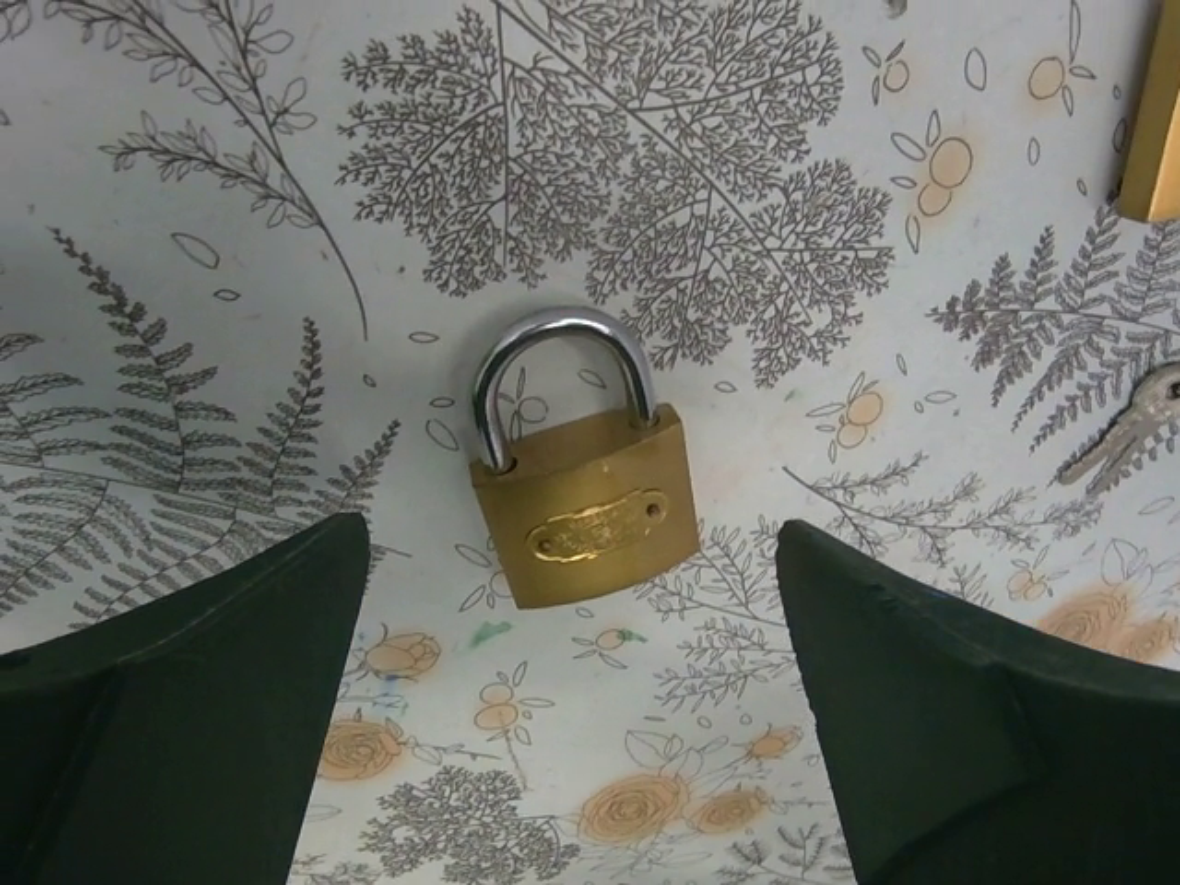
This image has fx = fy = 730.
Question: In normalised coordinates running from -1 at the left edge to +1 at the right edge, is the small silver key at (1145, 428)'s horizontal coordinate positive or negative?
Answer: positive

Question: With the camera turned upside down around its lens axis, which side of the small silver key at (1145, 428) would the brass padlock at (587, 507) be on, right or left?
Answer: right

